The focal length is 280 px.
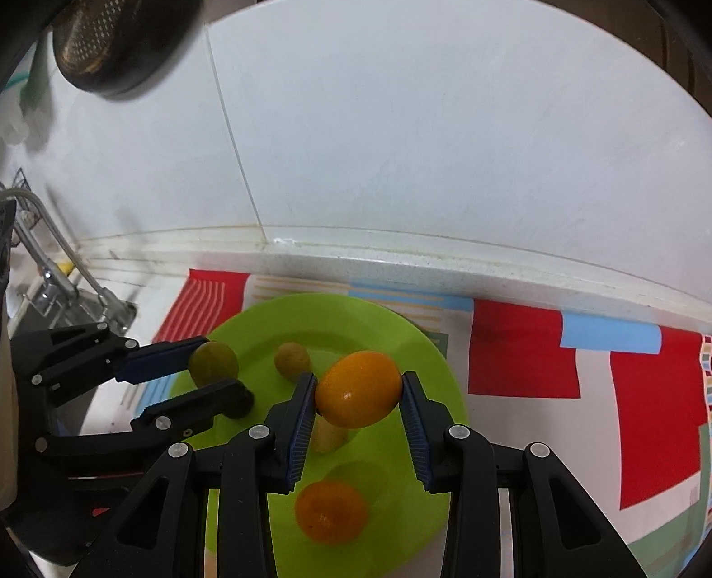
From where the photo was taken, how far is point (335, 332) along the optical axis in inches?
8.21

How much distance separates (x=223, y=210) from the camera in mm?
229

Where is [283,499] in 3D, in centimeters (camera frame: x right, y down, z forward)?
(-4.7, 13.2, 13.5)

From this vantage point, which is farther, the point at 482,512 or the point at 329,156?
the point at 329,156

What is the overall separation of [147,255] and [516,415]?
1.422 ft

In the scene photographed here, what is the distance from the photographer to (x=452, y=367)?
0.632 feet

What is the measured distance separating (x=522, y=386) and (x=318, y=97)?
244mm

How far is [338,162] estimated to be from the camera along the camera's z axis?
17.6 centimetres

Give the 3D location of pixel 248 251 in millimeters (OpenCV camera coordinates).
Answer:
(-100, -36, 245)

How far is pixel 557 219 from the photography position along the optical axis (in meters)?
0.159

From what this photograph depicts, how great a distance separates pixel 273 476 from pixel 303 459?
0.77 inches

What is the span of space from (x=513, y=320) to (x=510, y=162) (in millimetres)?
124

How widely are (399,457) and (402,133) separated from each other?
0.199 meters

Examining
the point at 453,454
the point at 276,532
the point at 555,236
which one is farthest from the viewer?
the point at 555,236

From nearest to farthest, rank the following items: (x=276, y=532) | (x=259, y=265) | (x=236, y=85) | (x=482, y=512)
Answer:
(x=482, y=512)
(x=276, y=532)
(x=236, y=85)
(x=259, y=265)

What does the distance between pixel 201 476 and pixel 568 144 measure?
0.779 ft

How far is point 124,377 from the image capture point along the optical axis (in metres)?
0.098

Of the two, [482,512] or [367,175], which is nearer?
[482,512]

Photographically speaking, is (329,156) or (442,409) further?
(329,156)

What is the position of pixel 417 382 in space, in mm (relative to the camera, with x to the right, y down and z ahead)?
(25, 38, 107)

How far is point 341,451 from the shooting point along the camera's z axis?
15.6cm

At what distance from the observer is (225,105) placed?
151 millimetres

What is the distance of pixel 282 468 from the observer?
0.065 m
